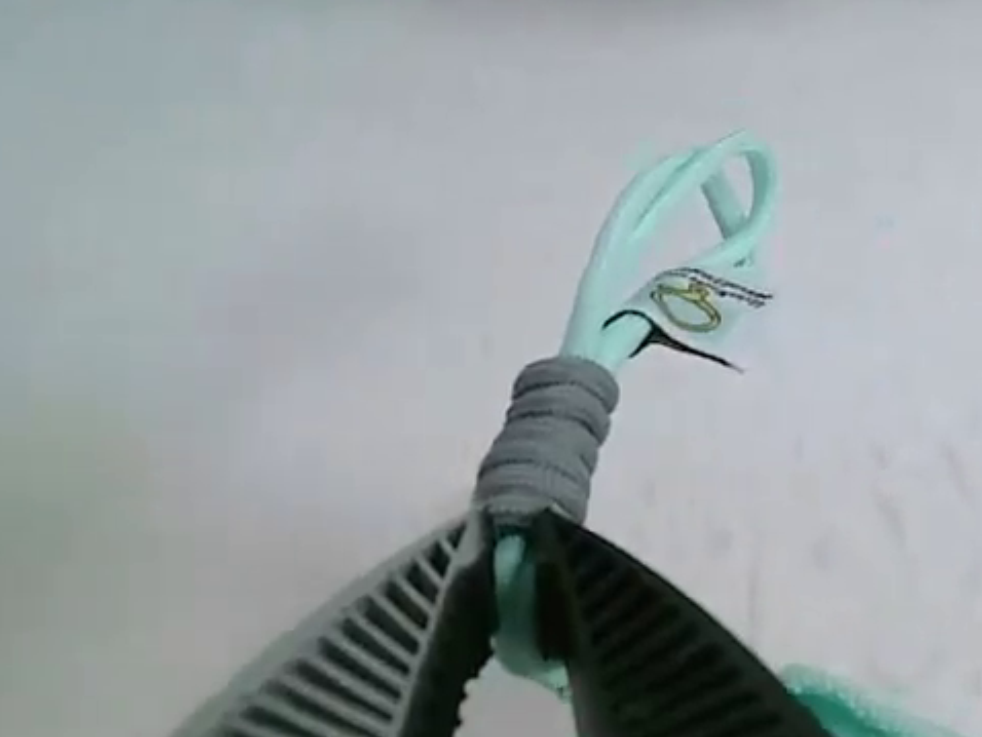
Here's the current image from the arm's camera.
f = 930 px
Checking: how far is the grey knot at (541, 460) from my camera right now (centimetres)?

14.3cm

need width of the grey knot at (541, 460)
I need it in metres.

0.015m

